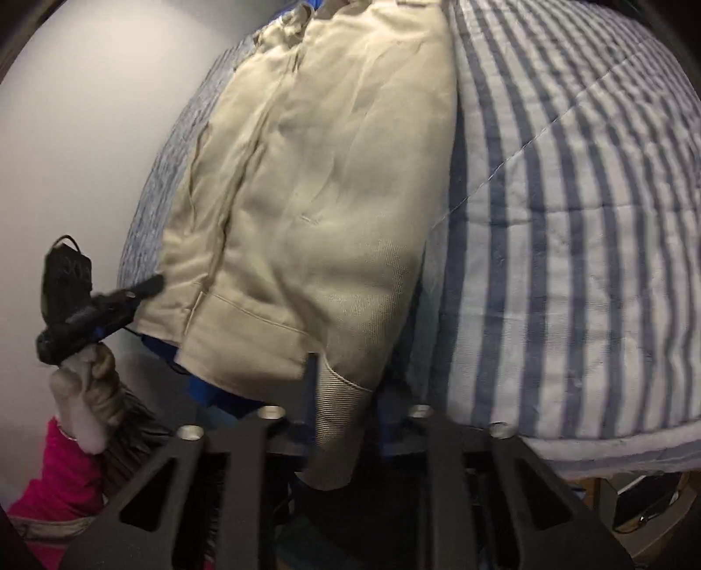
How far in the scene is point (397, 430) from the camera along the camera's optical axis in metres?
0.076

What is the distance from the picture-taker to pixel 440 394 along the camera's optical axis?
0.338ft

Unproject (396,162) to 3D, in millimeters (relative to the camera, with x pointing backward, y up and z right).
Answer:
(-112, 59, 25)

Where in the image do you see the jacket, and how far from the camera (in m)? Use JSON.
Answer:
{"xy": [316, 211], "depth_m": 0.139}

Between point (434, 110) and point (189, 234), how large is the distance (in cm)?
23.7

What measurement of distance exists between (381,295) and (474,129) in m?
0.108

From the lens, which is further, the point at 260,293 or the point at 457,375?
the point at 260,293

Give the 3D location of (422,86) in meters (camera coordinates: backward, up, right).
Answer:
(-0.111, 0.111, 0.044)

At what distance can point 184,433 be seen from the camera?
0.209 ft

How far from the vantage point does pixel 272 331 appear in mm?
152

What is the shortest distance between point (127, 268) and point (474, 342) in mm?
513

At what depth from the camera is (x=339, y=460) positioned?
104 millimetres

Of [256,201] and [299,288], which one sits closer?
[299,288]

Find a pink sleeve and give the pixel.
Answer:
(61, 474)

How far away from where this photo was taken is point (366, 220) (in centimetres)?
11.5

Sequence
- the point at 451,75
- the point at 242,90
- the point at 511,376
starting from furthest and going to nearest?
the point at 242,90
the point at 451,75
the point at 511,376

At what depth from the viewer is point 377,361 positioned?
0.105 meters

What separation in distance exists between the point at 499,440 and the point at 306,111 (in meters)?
0.216

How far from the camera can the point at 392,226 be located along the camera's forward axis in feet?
0.351
